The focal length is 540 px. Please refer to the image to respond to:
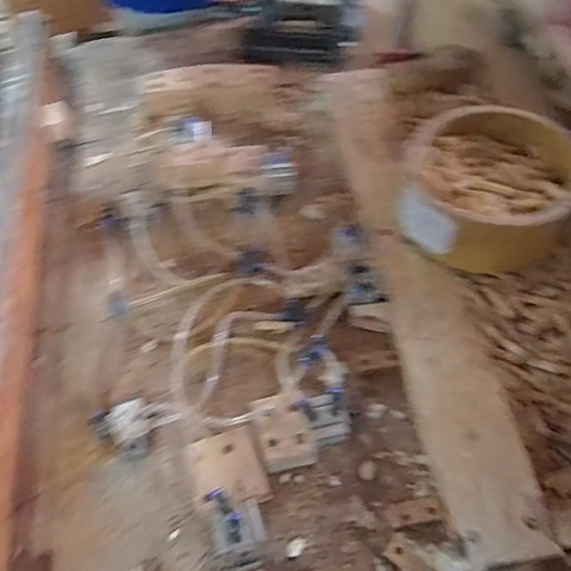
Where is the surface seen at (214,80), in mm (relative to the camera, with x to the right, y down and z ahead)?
(-138, -392, 1012)

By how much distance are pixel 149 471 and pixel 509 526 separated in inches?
17.15

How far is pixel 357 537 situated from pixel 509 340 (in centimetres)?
31.9

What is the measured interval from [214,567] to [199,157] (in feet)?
1.969

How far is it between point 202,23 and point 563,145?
0.837 m

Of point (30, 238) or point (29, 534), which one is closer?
point (29, 534)

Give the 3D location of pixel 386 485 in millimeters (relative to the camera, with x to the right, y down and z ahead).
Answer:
(125, 250, 682)

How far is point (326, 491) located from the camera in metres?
0.687

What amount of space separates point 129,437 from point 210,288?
0.241 m

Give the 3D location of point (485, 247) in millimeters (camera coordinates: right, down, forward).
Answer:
(292, -56, 809)

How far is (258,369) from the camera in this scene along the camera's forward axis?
76.9 centimetres

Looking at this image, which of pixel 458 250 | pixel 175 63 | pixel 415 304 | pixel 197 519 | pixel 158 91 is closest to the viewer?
pixel 197 519

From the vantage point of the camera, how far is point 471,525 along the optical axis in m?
0.617

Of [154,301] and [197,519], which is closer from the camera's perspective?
[197,519]

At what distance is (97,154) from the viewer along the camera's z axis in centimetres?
96.9

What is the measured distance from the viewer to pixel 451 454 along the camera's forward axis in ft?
2.177

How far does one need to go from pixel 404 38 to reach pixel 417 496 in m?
0.964

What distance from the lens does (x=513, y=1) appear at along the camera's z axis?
2.930 ft

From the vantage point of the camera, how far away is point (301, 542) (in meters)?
0.658

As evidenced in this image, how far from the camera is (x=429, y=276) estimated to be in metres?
0.771

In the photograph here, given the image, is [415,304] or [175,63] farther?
[175,63]

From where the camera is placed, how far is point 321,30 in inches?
43.41

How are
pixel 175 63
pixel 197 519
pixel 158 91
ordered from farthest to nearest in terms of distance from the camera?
1. pixel 175 63
2. pixel 158 91
3. pixel 197 519
